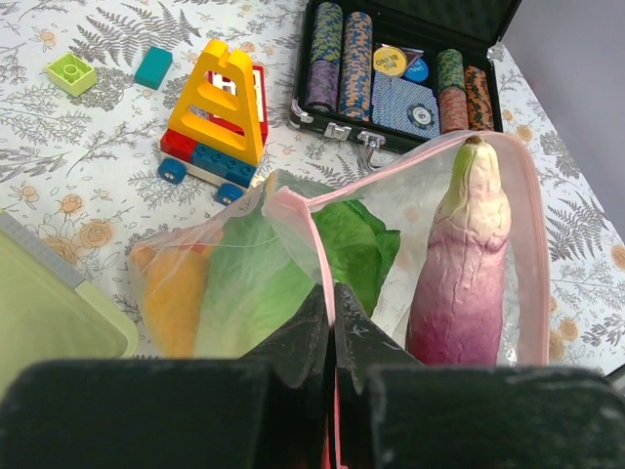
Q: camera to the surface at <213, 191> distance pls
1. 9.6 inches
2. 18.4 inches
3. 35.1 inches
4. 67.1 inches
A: 2. 18.4 inches
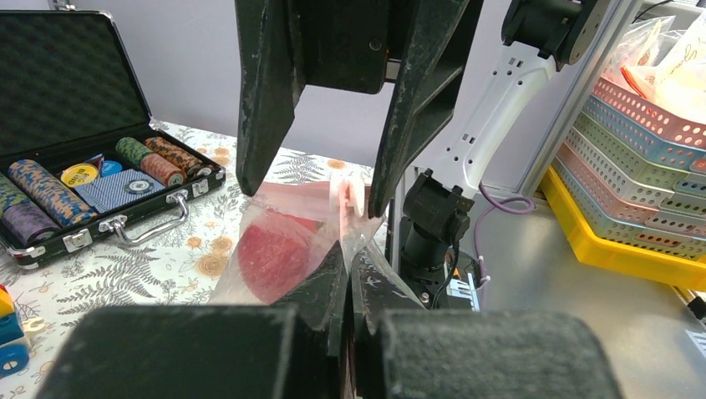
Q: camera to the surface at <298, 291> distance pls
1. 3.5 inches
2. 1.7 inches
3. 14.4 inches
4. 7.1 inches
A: 1. 3.5 inches
